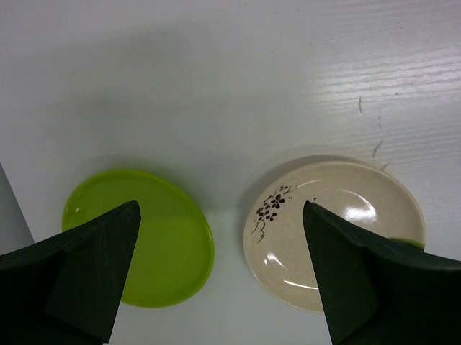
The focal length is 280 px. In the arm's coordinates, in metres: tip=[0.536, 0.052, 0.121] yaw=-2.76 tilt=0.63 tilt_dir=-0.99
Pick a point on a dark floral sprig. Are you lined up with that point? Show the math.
Dark floral sprig: pixel (271, 204)
Going straight down, the gripper lands at: (241, 165)
Error right in the picture ≈ 0.026 m
Error up in the picture ≈ -0.034 m
Picture right, in the arm's axes = (cos(yaw), sin(yaw)) = (cos(-2.76), sin(-2.76)) = (-0.928, -0.372)
Picture up, in the arm's axes = (-sin(yaw), cos(yaw)) = (0.372, -0.928)
Move = error right × picture right + error up × picture up = 0.026 × (-0.928, -0.372) + (-0.034) × (0.372, -0.928) = (-0.037, 0.022) m
Target = tip + move = (0.536, 0.052) + (-0.037, 0.022) = (0.499, 0.074) m
Distance to move = √((-0.037)² + 0.022²) = 0.043 m
Lined up (within 0.02 m)? 0.043 ≥ 0.02, so no
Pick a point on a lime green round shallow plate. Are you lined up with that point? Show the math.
Lime green round shallow plate: pixel (169, 244)
Going straight down, the gripper lands at: (241, 165)
Error right in the picture ≈ -0.070 m
Error up in the picture ≈ -0.081 m
Picture right, in the arm's axes = (cos(yaw), sin(yaw)) = (cos(-2.76), sin(-2.76)) = (-0.928, -0.372)
Picture up, in the arm's axes = (-sin(yaw), cos(yaw)) = (0.372, -0.928)
Move = error right × picture right + error up × picture up = -0.070 × (-0.928, -0.372) + (-0.081) × (0.372, -0.928) = (0.035, 0.101) m
Target = tip + move = (0.536, 0.052) + (0.035, 0.101) = (0.571, 0.153) m
Distance to move = √(0.035² + 0.101²) = 0.107 m
Lined up (within 0.02 m)? 0.107 ≥ 0.02, so no
